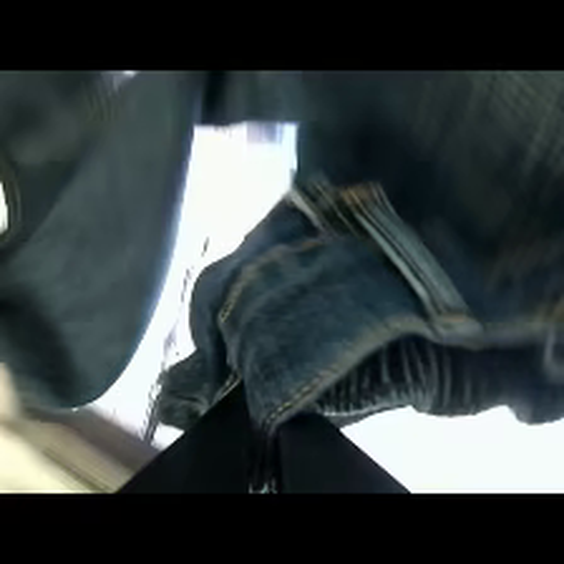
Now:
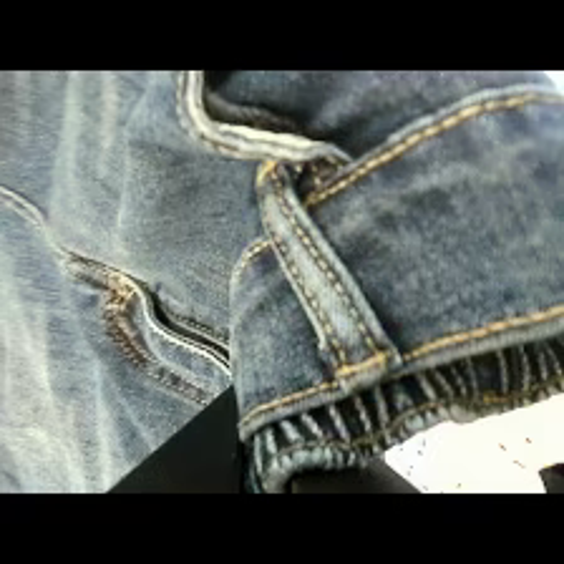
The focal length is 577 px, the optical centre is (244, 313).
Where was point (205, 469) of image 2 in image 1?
on the gripper
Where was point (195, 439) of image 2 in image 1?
on the gripper
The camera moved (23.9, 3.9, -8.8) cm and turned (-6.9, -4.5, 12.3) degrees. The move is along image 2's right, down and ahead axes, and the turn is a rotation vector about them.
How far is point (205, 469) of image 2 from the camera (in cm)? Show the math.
Same point in image 1: it moves with the camera, so can't triangulate
Depth ≈ 11.3 cm
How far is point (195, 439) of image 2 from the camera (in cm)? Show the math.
Same point in image 1: it moves with the camera, so can't triangulate
Depth ≈ 12.4 cm
